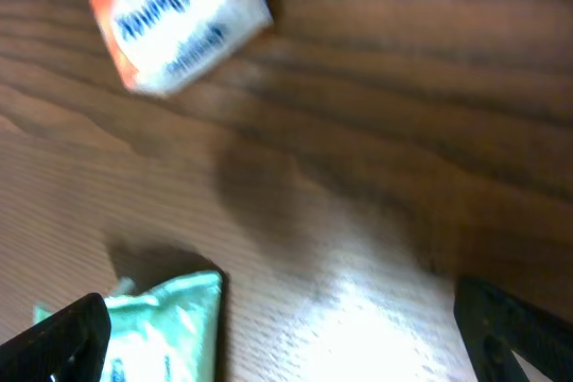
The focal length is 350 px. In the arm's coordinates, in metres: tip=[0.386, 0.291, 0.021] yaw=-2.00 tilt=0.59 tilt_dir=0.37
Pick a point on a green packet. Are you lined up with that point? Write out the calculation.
Green packet: pixel (165, 319)
Going straight down, the gripper lands at: (308, 286)
Offset right in the image ≈ -0.047 m
Offset up in the image ≈ -0.013 m
Image right, in the arm's axes = (cos(yaw), sin(yaw)) = (cos(-2.00), sin(-2.00)) = (-0.416, -0.909)
Image up, in the arm's axes = (-sin(yaw), cos(yaw)) = (0.909, -0.416)
Move = offset right * image right + offset up * image up = -0.047 * (-0.416, -0.909) + (-0.013) * (0.909, -0.416) = (0.008, 0.048) m
Goal = tip + move = (0.386, 0.291) + (0.008, 0.048) = (0.394, 0.339) m
Distance to move = sqrt(0.008^2 + 0.048^2) = 0.049 m
Lined up (within 0.02 m)? 0.049 >= 0.02, so no
